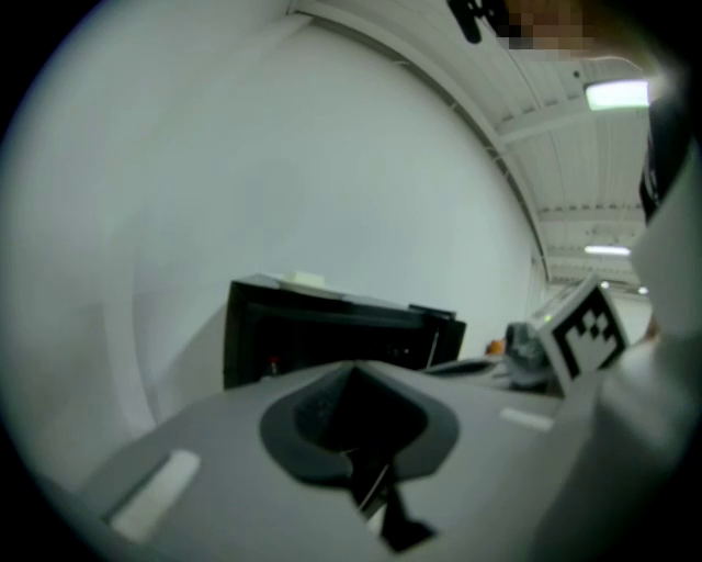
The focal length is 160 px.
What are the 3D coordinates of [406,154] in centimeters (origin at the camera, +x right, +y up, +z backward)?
(27.2, 63.2, -67.8)

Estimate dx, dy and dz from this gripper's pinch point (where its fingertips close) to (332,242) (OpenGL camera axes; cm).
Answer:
(-7.2, 19.2, -45.7)

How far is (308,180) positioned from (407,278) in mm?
564

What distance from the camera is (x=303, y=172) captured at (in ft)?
1.629

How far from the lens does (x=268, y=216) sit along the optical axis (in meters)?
0.468

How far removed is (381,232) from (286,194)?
1.238 ft

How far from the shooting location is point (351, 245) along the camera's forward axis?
59.7cm

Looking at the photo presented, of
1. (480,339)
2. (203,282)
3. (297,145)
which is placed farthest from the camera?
(480,339)

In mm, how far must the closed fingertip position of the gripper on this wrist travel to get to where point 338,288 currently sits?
484

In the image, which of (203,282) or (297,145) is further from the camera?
(297,145)

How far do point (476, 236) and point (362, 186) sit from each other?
93.7 centimetres

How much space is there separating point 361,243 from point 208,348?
64.9 cm

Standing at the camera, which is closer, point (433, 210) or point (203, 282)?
point (203, 282)

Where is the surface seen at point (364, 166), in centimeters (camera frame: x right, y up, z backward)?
(5.4, 46.8, -59.1)

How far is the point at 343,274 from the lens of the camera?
1.952 feet

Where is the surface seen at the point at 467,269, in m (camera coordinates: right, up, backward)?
(0.765, 0.080, -0.956)

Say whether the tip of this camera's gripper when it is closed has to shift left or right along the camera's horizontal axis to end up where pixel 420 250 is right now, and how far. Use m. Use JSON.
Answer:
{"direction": "right", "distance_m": 0.322}

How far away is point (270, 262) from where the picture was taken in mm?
486

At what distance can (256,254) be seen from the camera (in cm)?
46.6

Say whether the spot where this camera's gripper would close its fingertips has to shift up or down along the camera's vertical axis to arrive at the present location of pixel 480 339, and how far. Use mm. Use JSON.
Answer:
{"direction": "down", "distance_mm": 451}

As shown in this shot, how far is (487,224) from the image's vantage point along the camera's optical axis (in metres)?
1.079

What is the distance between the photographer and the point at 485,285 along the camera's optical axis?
43.65 inches

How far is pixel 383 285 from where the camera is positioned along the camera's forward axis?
0.672 m

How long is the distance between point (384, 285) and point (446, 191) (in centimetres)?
70.7

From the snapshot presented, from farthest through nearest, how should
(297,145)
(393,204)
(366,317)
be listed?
1. (393,204)
2. (297,145)
3. (366,317)

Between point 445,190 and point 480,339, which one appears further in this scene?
point 480,339

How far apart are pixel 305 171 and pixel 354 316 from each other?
20.90 inches
